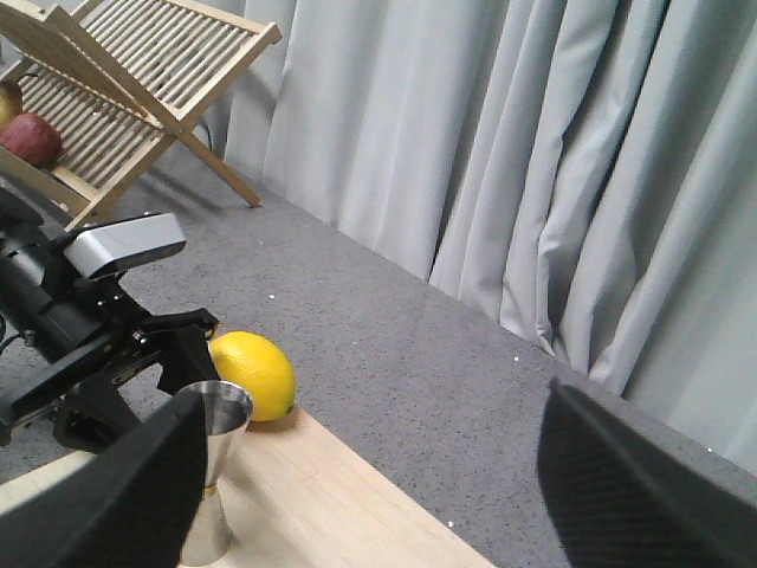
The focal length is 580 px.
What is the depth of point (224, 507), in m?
0.409
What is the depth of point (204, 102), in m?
0.777
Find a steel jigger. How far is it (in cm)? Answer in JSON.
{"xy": [227, 401], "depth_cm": 34.5}
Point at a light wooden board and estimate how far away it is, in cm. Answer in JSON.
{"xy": [305, 503], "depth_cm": 42.6}
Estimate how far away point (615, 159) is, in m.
0.603
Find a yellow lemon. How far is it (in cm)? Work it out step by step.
Pixel: (251, 361)
Edge pixels: (228, 332), (287, 412)
Span in the image = √((287 − 228)² + (412 − 332)²) = 99 px
Actual span ≈ 8.2 cm
Depth = focal length × actual span ÷ span in the image = 580 × 8.2 ÷ 99 = 48.0 cm
